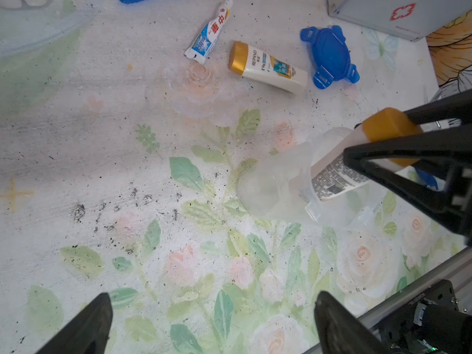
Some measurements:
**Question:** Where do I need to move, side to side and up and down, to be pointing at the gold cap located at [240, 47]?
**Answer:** Move the gripper 0.03m to the right and 0.10m up.

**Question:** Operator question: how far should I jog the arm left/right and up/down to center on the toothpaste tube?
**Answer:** Go 0.02m to the left and 0.09m up.

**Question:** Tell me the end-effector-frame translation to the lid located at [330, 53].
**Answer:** The fingertips will meet the lid located at [330, 53] after a gripper-frame move of 0.20m to the right, 0.09m up and 0.38m forward.

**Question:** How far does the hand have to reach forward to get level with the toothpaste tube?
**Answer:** 0.28m from the fingertips.

